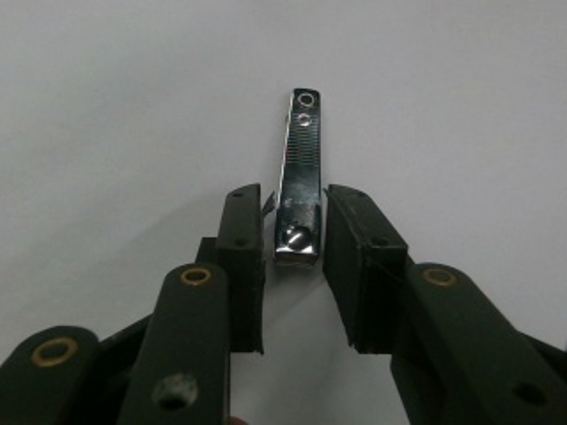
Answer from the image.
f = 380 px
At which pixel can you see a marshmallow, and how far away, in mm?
not found
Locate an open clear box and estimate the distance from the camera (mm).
not found
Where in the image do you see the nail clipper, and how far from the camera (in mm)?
column 300, row 176, 100 millimetres
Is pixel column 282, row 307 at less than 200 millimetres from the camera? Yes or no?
yes
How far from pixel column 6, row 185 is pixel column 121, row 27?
65 millimetres
